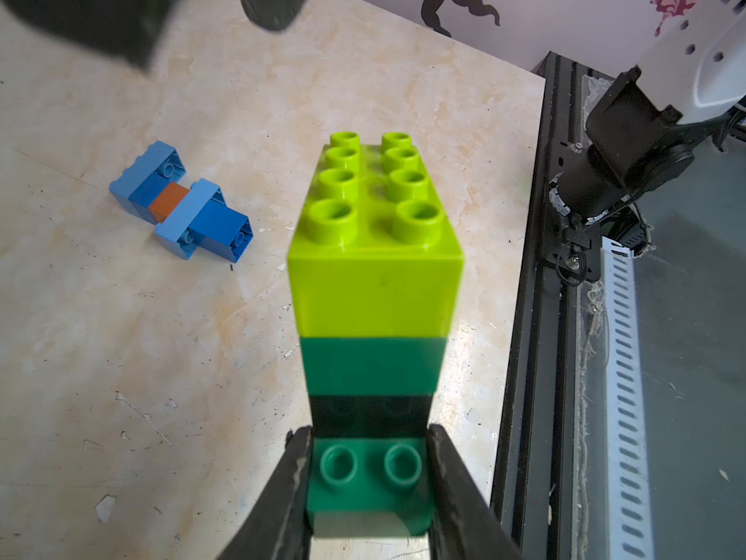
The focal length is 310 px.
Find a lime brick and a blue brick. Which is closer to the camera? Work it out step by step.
Lime brick: pixel (376, 259), depth ~ 5.7 cm
Blue brick: pixel (220, 228), depth ~ 26.9 cm
Compare the depths: 5.7 < 26.9
Closer: lime brick
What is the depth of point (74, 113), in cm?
33.1
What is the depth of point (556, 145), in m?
0.43
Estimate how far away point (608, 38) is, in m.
0.51
